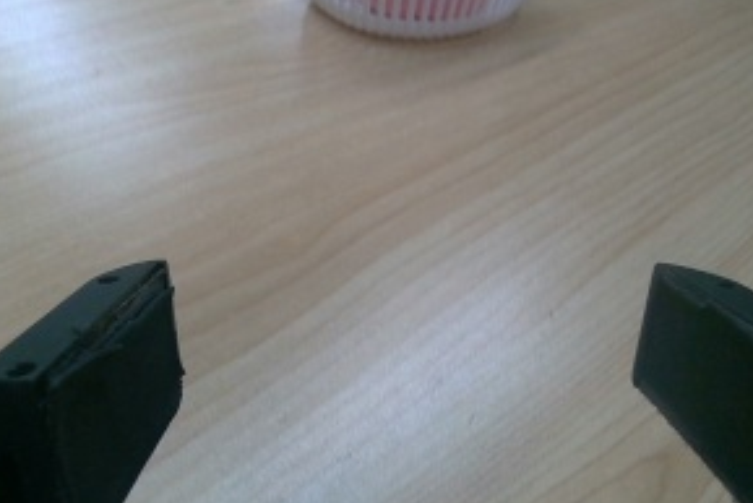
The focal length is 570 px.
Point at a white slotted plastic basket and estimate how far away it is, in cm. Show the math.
Location: (459, 19)
Opposite edges: (329, 13), (509, 13)
Size in pixels = 509 − 329 = 180 px
Actual size ≈ 9.3 cm
Distance = focal length × actual size / size in pixels = 570 × 9.3 / 180 = 29.4 cm
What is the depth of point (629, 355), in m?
0.184
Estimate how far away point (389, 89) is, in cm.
26.1
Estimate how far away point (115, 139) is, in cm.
22.5
